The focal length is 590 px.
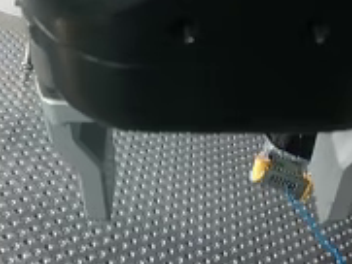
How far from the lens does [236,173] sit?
77.6 cm

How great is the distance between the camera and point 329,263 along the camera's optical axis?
0.674 meters

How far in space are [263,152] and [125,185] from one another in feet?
0.545

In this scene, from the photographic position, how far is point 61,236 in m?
0.578

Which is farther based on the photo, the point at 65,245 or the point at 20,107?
the point at 20,107

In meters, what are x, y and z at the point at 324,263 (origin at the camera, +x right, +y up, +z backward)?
(0.170, -0.151, -0.671)

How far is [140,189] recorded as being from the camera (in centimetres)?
68.4

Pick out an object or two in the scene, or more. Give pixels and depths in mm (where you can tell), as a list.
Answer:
- cable [327, 245]
- held connector [280, 175]: 610 mm

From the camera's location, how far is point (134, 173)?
2.314 feet

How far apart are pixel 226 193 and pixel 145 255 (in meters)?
0.176

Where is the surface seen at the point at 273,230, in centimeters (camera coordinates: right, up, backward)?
(11.6, -11.7, -69.7)

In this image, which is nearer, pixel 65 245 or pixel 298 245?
pixel 65 245

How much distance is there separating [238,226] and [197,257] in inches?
3.46

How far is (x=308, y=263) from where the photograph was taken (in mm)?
662

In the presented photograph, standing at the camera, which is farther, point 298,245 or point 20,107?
point 20,107

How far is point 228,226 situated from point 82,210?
170 mm

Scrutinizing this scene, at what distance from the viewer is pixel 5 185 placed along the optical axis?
2.022ft

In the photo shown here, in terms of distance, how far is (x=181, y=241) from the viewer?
62.7cm
